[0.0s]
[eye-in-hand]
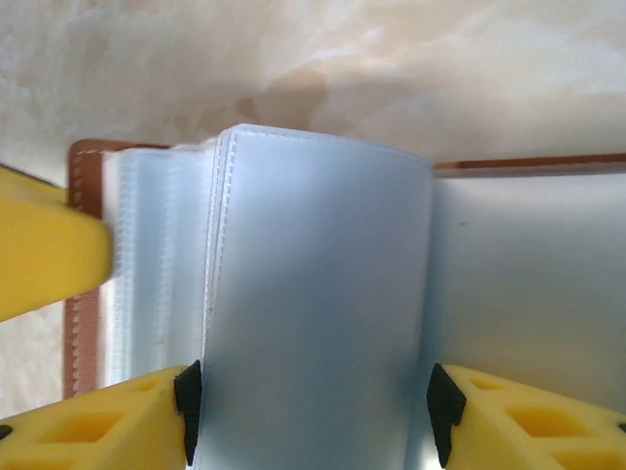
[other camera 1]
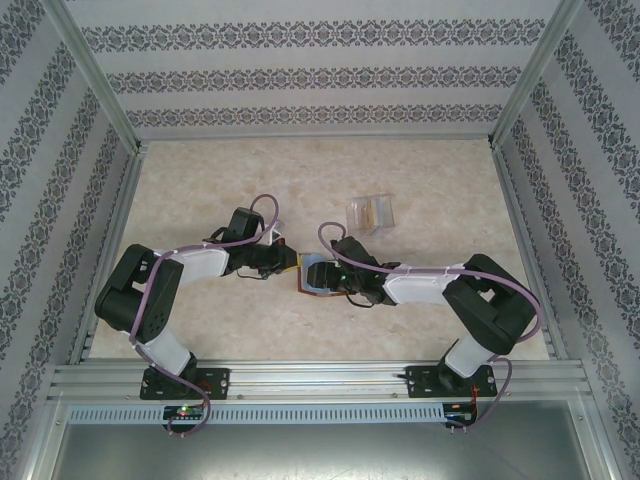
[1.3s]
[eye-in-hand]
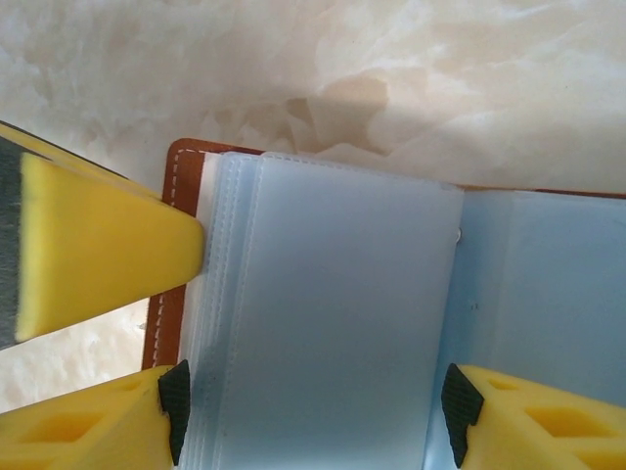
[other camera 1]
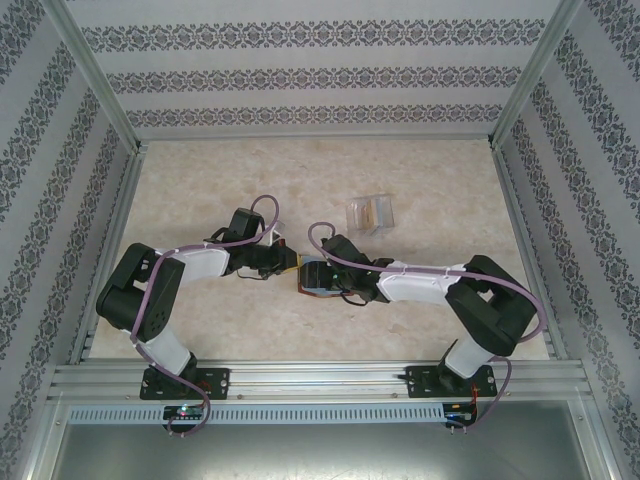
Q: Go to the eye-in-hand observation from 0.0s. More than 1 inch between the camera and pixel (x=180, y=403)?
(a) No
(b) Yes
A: (b)
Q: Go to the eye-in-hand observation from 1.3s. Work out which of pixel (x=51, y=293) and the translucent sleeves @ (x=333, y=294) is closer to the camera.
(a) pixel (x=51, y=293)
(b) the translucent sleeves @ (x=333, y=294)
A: (a)
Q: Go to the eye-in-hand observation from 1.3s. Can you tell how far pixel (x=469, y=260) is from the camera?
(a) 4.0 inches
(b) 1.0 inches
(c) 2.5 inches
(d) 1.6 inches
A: (a)
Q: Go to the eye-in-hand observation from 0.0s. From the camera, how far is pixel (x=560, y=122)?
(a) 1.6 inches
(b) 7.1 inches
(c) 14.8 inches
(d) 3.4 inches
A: (d)
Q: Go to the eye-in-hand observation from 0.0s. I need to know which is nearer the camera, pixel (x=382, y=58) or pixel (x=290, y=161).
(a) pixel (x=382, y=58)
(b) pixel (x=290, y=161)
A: (b)
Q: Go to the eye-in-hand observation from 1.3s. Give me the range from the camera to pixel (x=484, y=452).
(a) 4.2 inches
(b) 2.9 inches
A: (b)
